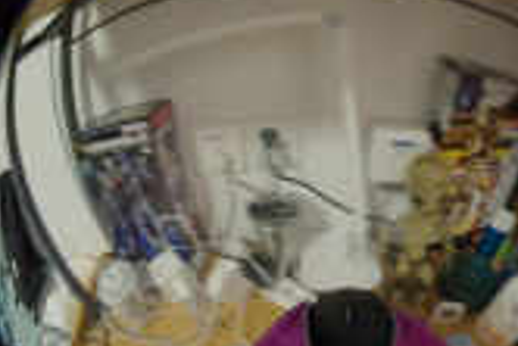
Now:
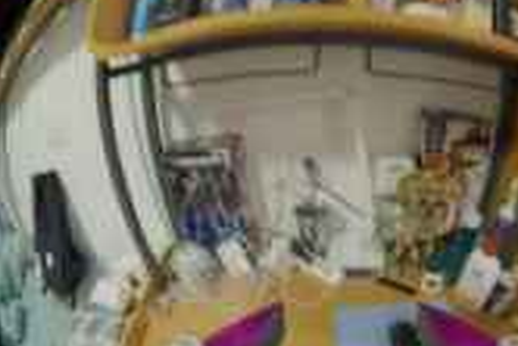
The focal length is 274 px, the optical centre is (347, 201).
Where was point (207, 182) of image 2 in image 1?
[124, 174]
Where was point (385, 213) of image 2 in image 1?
[382, 207]
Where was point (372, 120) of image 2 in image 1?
[369, 69]
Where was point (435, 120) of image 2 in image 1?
[468, 75]
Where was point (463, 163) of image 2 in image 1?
[498, 142]
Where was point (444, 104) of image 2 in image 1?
[476, 56]
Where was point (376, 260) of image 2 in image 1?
[369, 278]
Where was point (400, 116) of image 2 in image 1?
[412, 67]
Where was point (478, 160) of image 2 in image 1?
out of view
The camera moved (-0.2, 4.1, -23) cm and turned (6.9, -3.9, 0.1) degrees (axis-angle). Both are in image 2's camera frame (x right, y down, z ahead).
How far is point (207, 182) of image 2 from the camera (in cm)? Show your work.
Match in image 1: (124, 174)
Lens distortion: too large to triangulate
Depth by eye ≈ 56.7 cm
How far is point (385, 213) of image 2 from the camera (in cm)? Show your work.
Match in image 1: (382, 207)
Lens distortion: small
Without the rotation = (382, 207) rotated by (-6.9, 3.9, -0.1) degrees = (402, 240)
Parallax in y = 240 - 213 = 27 px
Pixels from centre = 240 - 201 = 39 px
Depth = (focal length * move down - pixels from centre * move ahead) / parallax = (274 * 4.1 - 39 * (-23)) / 27 = (1123.4 - (-897)) / 27 = 2020.4 / 27 = 74.8 cm
